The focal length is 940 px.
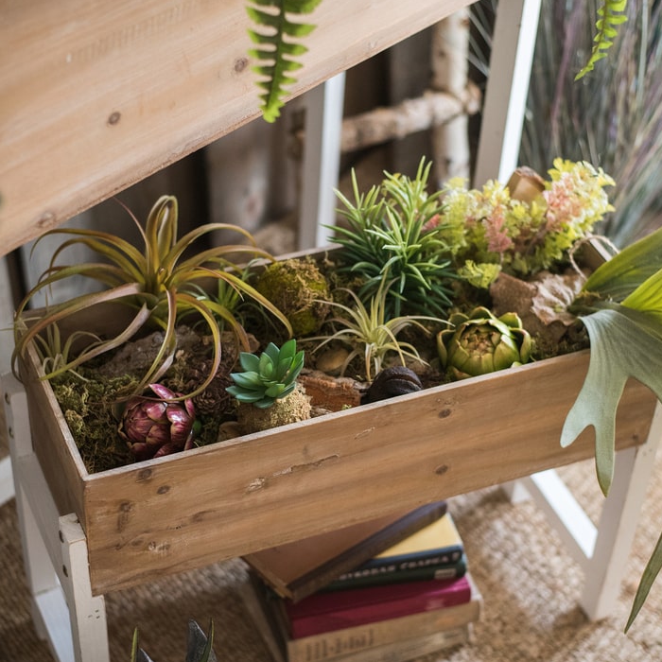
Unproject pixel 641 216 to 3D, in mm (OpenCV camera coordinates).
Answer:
(699, -259, 2110)

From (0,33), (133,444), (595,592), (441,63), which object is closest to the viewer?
(0,33)

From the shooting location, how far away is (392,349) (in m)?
1.26

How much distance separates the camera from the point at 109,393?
114 cm

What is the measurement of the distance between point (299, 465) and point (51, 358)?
34cm

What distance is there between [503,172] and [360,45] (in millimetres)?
540

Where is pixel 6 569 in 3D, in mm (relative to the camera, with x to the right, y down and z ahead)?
(-562, 413, 1631)

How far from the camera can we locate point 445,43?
1990 mm

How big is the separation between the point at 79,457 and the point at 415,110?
1.27 m

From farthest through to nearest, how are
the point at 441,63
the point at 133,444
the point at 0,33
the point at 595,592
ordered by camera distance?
the point at 441,63
the point at 595,592
the point at 133,444
the point at 0,33

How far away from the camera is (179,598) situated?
62.7 inches

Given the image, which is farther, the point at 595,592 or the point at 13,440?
the point at 595,592

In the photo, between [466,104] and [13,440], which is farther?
[466,104]

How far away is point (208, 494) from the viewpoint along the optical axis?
107 cm

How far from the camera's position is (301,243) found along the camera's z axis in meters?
2.06

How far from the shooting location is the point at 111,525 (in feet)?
3.42

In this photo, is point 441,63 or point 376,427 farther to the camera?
point 441,63

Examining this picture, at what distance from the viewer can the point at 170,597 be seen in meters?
1.59

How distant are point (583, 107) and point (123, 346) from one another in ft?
3.77

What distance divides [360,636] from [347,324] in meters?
0.52

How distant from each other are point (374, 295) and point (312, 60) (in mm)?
360

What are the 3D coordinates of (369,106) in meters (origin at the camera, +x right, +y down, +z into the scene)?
(0.09, -0.54, 2.25)

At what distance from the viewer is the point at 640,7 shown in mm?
1728
